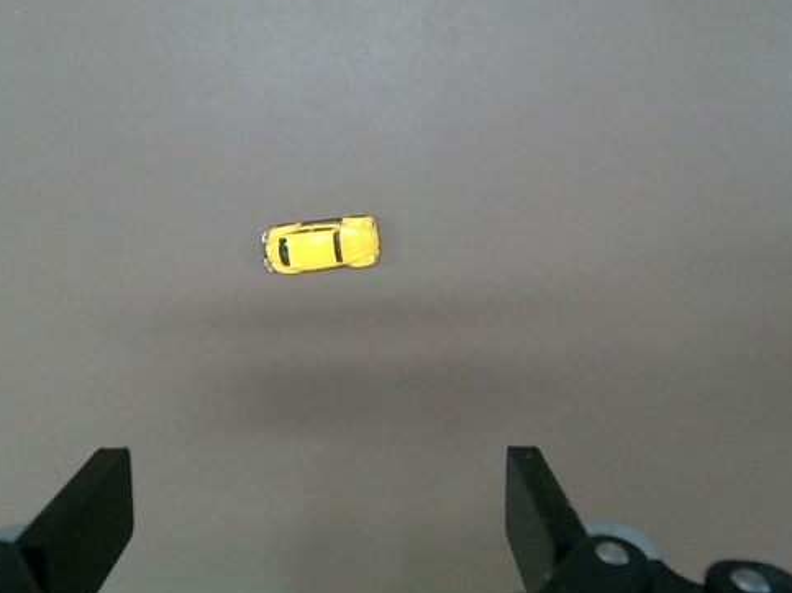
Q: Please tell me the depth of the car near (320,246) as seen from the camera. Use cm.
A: About 58 cm from the camera.
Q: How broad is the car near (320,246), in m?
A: Probably around 0.04 m.
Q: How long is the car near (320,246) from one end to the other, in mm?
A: It's 106 mm long.
